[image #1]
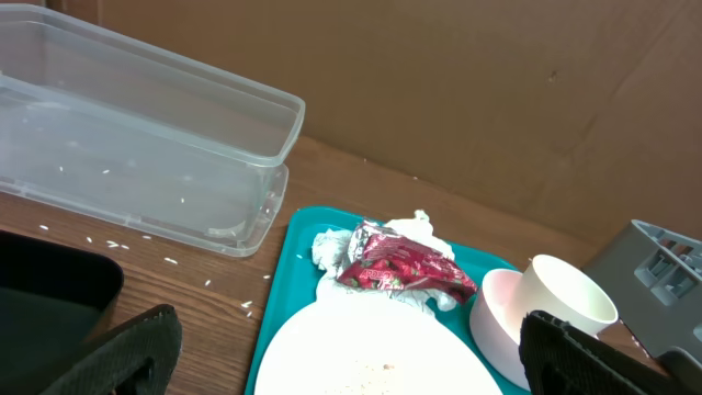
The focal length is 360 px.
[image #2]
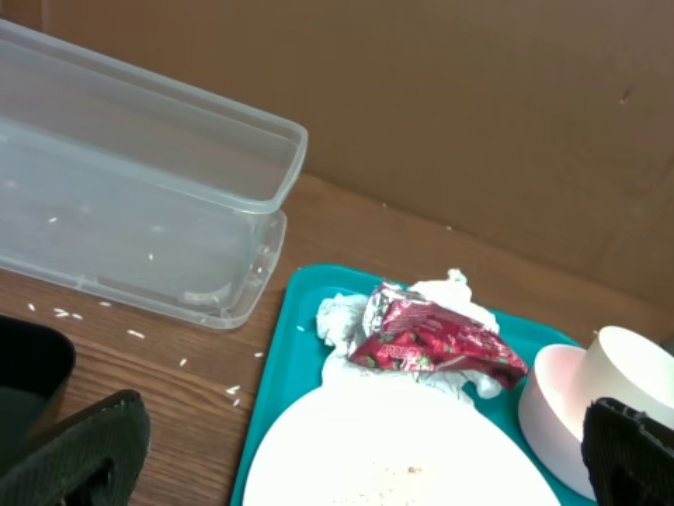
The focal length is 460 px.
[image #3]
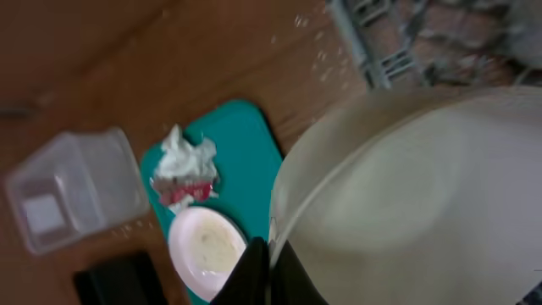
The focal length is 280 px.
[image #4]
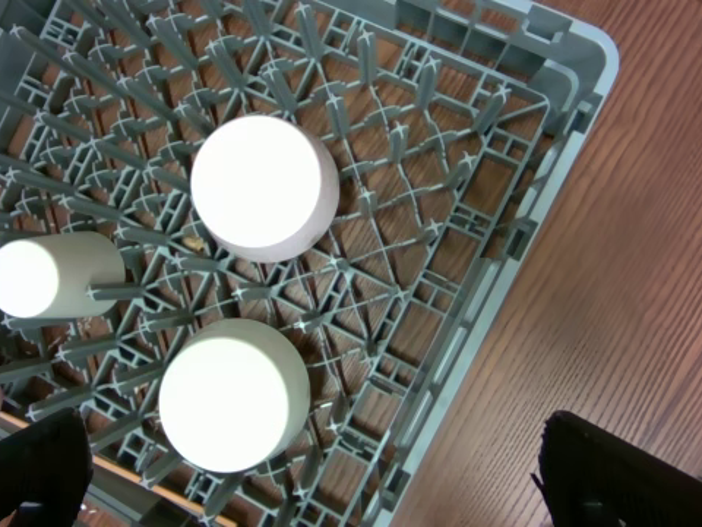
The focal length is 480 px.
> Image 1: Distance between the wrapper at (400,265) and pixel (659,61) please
Measured in 3D, the distance from the wrapper at (400,265) to pixel (659,61) is 501 mm.
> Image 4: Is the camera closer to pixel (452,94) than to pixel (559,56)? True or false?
false
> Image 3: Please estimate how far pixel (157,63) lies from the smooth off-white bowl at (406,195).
The distance separating pixel (157,63) and the smooth off-white bowl at (406,195) is roughly 499 mm.
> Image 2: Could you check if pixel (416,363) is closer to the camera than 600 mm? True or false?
true
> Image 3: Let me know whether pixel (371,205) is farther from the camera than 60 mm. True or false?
true
